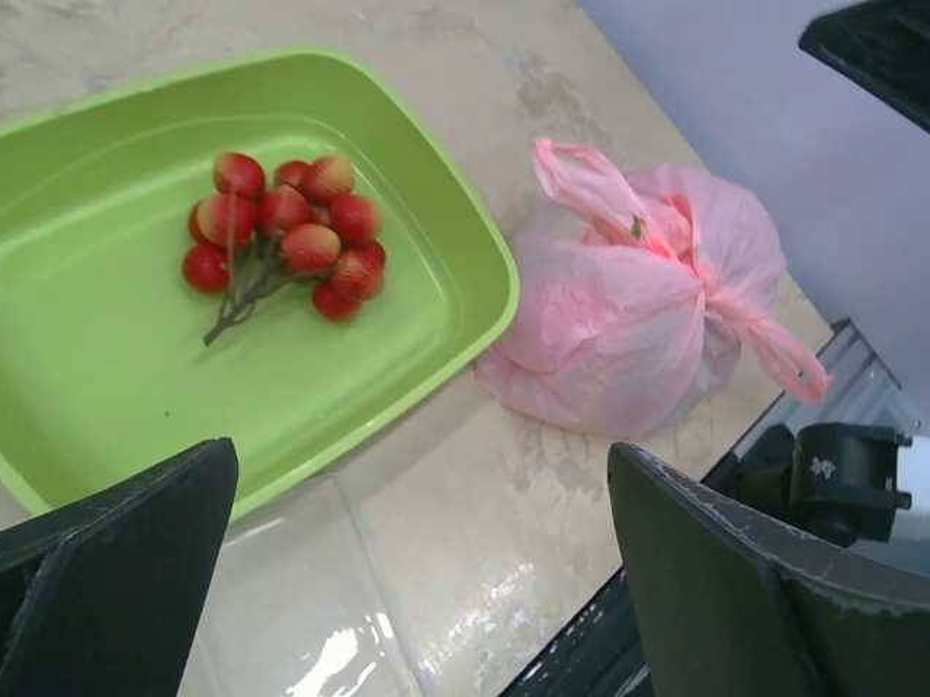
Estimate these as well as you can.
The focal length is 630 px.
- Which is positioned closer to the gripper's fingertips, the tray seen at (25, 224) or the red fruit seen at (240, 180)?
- The red fruit
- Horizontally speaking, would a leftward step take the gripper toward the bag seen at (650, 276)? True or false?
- False
